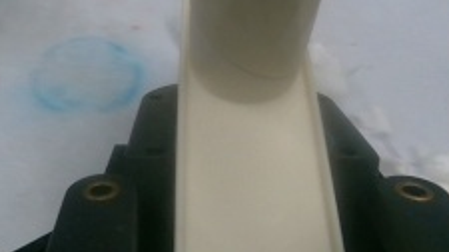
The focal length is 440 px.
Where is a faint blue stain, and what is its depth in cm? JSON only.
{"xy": [88, 75], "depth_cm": 19.8}
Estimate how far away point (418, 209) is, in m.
0.07
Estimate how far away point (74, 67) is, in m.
0.20
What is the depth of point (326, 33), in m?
0.22
